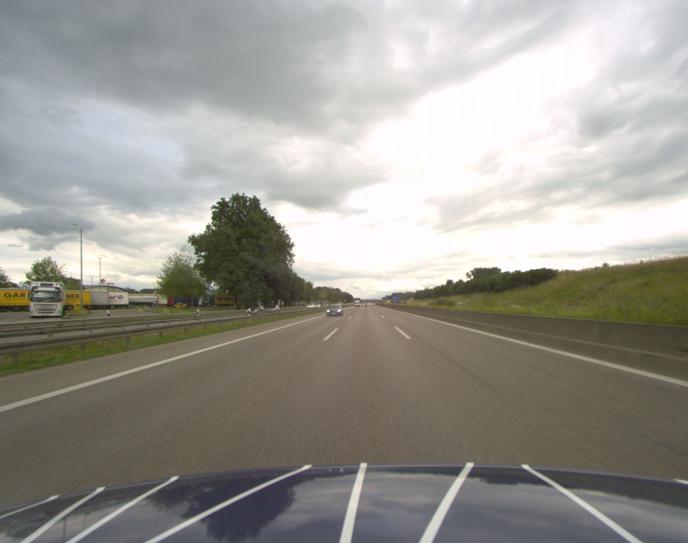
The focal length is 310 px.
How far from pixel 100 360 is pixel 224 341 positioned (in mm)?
4991

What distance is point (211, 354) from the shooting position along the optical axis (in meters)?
11.0

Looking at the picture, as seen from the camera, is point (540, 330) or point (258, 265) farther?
point (258, 265)

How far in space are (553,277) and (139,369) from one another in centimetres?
8370

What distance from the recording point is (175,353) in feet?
37.6

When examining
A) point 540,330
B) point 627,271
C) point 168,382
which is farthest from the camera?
point 627,271

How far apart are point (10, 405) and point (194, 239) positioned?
62.2m

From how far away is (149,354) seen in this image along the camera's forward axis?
11430 mm

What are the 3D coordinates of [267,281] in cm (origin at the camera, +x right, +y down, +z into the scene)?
(-1844, 265, 7800)

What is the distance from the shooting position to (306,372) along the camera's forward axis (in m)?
7.45

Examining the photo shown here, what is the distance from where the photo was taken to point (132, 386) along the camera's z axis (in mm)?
6772

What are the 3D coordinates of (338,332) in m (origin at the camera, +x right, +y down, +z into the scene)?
(-0.29, 3.41, 17.09)

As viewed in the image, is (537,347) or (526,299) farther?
(526,299)

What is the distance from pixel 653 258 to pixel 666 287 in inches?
509

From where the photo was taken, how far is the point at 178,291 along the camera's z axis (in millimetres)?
59543

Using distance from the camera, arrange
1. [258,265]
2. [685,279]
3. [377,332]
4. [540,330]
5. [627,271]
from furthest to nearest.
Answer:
[258,265] > [627,271] > [685,279] > [377,332] > [540,330]

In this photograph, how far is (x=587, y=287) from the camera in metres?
55.7

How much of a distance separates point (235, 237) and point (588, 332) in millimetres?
59317

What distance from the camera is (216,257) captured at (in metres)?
63.4

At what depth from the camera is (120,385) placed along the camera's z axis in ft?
22.7

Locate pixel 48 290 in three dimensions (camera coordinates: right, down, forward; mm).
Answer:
(-32124, 2265, 36458)

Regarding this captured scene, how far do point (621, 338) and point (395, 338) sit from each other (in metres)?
8.12

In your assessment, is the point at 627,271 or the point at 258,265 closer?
the point at 627,271
